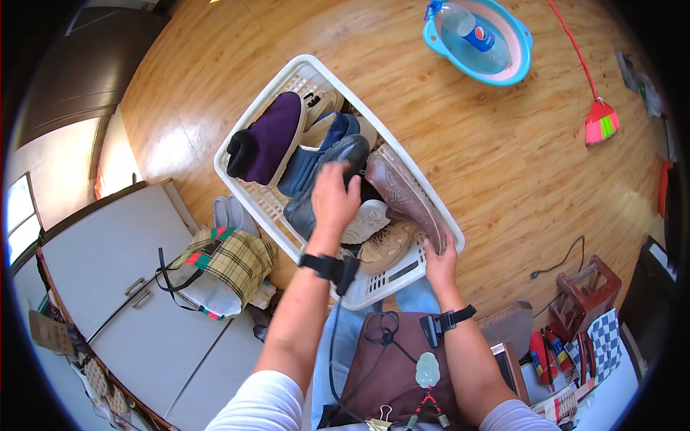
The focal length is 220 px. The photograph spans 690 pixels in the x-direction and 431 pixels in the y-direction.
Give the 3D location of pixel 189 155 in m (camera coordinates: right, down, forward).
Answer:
(-0.732, -0.289, 0.810)

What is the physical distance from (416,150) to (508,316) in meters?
0.839

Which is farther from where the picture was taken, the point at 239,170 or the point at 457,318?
the point at 239,170

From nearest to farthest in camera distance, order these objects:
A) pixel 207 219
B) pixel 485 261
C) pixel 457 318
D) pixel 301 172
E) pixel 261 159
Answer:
pixel 457 318 → pixel 261 159 → pixel 301 172 → pixel 485 261 → pixel 207 219

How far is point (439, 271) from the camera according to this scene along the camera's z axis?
388 mm

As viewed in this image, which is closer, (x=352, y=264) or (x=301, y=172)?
(x=352, y=264)

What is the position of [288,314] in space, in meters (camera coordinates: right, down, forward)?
(-0.082, 0.139, 0.287)

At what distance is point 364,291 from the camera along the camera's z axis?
1.956ft

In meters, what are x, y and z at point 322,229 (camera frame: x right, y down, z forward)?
(-0.036, 0.020, 0.348)

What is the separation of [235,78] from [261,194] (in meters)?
0.526

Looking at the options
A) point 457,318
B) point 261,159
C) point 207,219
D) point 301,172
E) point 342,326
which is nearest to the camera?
point 457,318

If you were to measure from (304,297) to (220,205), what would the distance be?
74.1 cm

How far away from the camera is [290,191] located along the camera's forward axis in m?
0.542

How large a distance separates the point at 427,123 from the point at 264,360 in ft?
2.412

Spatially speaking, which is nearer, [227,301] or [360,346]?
[360,346]

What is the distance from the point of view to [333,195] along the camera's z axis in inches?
13.76

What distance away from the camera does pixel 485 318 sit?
827mm

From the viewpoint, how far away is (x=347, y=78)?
24.64 inches

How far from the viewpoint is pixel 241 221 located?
842mm

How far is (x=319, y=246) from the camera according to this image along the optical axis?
1.104 feet

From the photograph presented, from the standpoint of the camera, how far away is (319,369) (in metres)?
0.438

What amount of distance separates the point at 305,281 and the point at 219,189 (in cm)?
74.5

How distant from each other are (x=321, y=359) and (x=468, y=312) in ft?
1.184
